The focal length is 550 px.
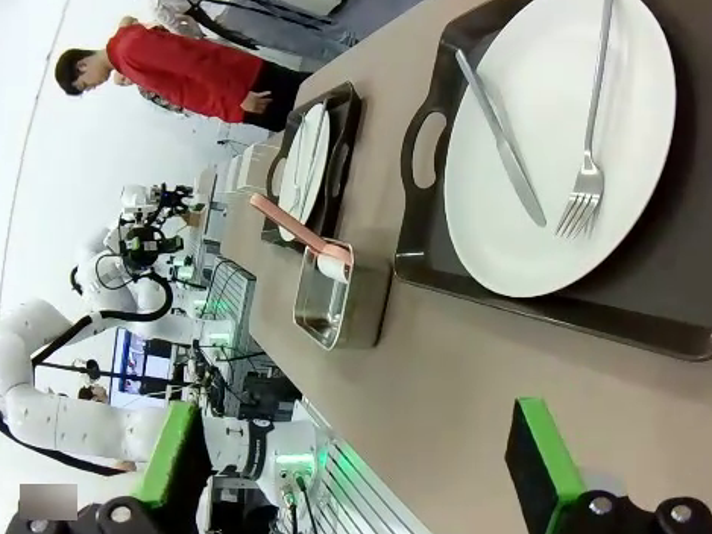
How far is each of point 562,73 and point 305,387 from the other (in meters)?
0.61

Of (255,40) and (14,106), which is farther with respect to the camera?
(14,106)

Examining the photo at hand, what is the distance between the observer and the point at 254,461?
42.18 inches

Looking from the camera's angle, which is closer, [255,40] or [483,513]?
[483,513]

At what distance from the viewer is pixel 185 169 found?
14.848ft

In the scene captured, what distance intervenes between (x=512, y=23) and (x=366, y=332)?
373 mm

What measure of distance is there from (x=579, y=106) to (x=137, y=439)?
92.2 cm

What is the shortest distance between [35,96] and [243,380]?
3.32 meters

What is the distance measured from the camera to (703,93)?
0.29 metres

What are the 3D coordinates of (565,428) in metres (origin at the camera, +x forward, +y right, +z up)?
(0.356, 0.146, -0.113)

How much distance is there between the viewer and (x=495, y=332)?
450 millimetres

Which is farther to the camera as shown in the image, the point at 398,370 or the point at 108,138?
the point at 108,138

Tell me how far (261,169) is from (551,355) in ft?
6.11

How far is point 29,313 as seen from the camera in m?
1.02

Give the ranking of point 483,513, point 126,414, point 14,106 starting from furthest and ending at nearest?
point 14,106, point 126,414, point 483,513

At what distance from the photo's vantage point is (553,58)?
0.41 meters

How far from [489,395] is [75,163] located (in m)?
4.48

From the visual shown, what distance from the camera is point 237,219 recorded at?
2.64 m

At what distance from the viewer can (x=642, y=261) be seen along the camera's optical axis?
32.1 cm

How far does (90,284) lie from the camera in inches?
47.32

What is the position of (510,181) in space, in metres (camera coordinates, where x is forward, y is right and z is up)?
(0.439, 0.127, 0.071)

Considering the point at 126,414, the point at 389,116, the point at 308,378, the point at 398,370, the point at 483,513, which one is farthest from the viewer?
the point at 126,414

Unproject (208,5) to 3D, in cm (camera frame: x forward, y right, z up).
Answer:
(277.6, -83.0, 146.1)
